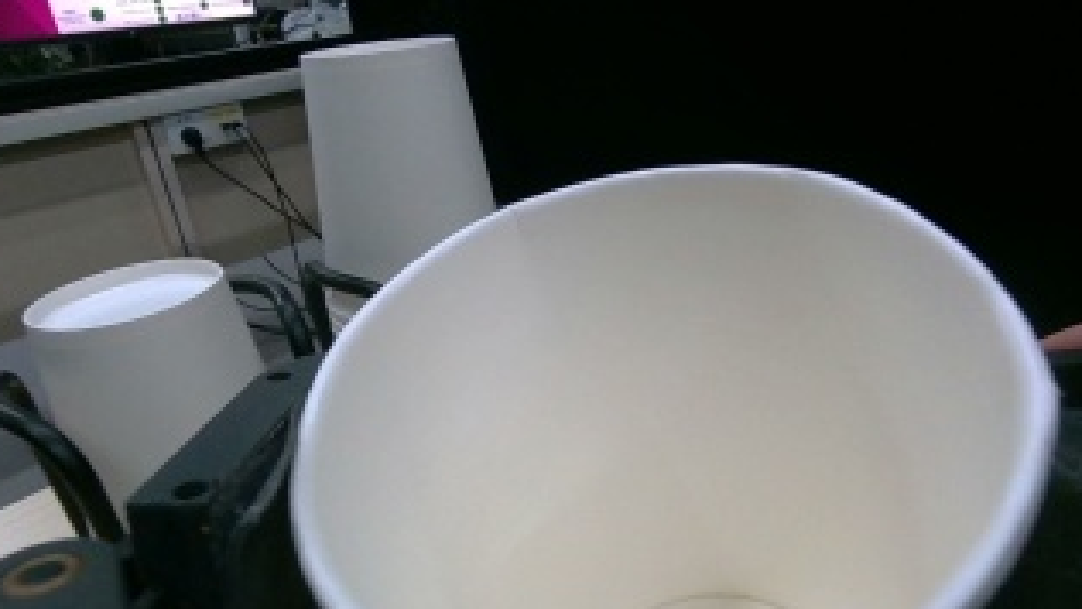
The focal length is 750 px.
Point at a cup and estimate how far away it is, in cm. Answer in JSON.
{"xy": [676, 446], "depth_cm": 11.8}
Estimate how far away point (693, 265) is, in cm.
9.8
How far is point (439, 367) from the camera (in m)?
0.09
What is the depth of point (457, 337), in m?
0.10
